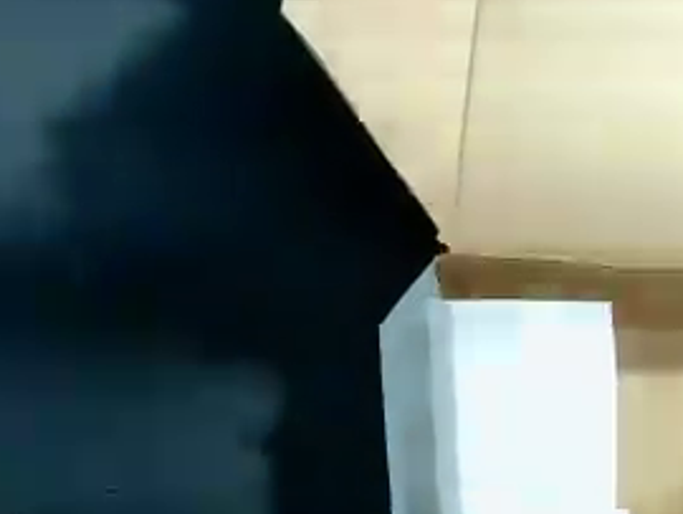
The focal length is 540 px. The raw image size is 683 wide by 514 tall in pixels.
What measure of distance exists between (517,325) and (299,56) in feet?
0.327

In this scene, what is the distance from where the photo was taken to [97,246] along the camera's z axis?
12.6cm

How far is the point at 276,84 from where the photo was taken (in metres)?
0.144

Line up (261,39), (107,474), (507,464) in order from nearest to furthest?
(507,464), (107,474), (261,39)

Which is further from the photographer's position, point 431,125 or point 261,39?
point 261,39

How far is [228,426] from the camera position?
120 mm

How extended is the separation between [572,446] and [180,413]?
8.8 cm

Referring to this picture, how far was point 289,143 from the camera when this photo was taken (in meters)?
0.141

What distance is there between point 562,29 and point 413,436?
89 millimetres

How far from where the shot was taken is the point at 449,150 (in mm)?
96

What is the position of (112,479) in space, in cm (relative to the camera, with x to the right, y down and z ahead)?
(-5.8, 4.9, 11.2)

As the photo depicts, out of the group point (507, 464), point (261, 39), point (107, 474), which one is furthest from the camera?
point (261, 39)

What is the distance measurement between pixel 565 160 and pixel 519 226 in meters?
0.017

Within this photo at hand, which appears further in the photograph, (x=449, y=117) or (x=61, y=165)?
(x=61, y=165)

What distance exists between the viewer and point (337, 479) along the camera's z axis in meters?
0.121

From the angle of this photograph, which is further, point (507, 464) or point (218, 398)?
point (218, 398)

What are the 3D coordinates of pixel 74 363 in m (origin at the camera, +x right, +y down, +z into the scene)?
(-0.067, 0.022, 0.118)

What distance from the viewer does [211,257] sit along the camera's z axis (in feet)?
0.427

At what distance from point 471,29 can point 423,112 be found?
1.8 cm

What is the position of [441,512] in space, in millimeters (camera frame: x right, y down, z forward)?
(17, 47, 89)

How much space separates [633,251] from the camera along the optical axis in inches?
4.09

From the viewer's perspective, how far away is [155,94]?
138mm

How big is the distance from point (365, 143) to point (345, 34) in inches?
2.28
